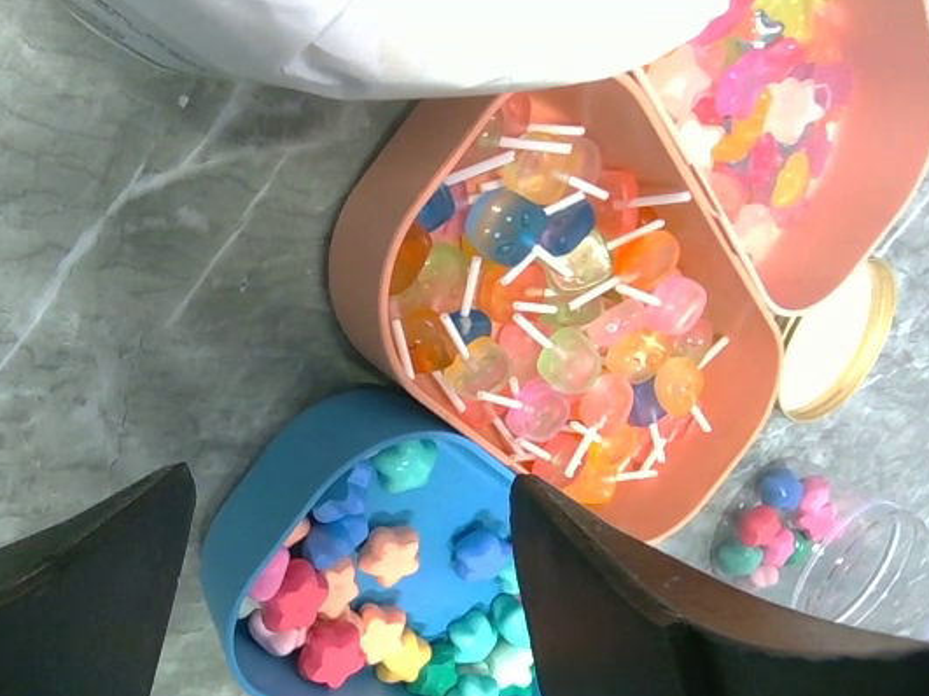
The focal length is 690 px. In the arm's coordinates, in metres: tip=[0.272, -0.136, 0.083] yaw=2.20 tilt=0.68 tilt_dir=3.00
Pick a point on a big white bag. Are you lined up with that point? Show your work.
Big white bag: at (321, 37)
Where the gripper would land if lowered straight down: (239, 377)
Offset right in the picture ≈ -0.022 m, after correcting for the viewing angle (in raw pixels, the point is right of the landing spot)
Offset up in the picture ≈ 0.083 m
Picture right, in the arm's axes = (cos(yaw), sin(yaw)) = (cos(2.20), sin(2.20)) = (-0.589, 0.808)
Picture up, in the arm's axes = (-sin(yaw), cos(yaw)) = (-0.808, -0.589)
Move = offset right × picture right + offset up × picture up = -0.022 × (-0.589, 0.808) + 0.083 × (-0.808, -0.589) = (-0.054, -0.067) m
Target = tip + move = (0.272, -0.136) + (-0.054, -0.067) = (0.218, -0.203) m
Distance to move = √((-0.054)² + (-0.067)²) = 0.086 m
Lined up (within 0.02 m)? 0.086 ≥ 0.02, so no
